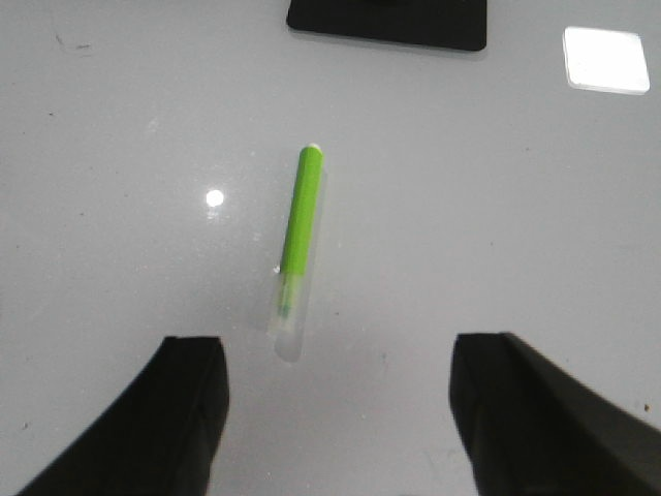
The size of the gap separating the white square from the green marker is 210 millimetres.
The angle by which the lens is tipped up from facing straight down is 25°.
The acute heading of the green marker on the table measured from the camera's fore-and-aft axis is 2°.
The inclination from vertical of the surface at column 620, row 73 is 90°.
